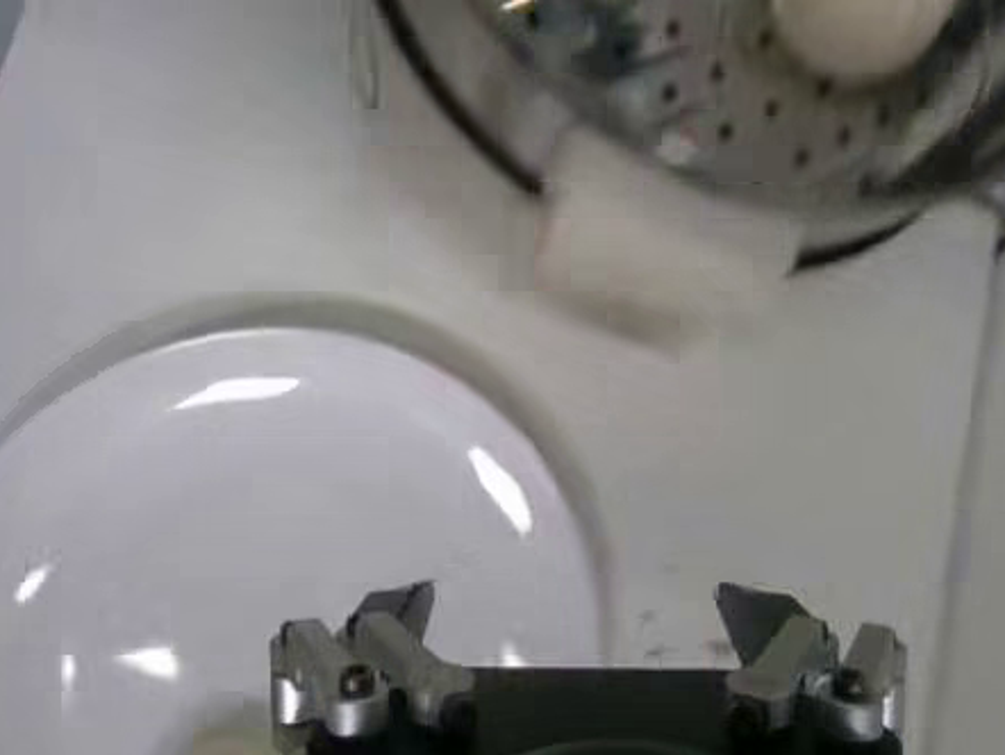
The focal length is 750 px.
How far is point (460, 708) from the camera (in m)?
0.144
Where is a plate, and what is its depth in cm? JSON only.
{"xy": [273, 471], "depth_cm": 37.3}
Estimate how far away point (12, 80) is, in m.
0.371
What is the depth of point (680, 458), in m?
0.436
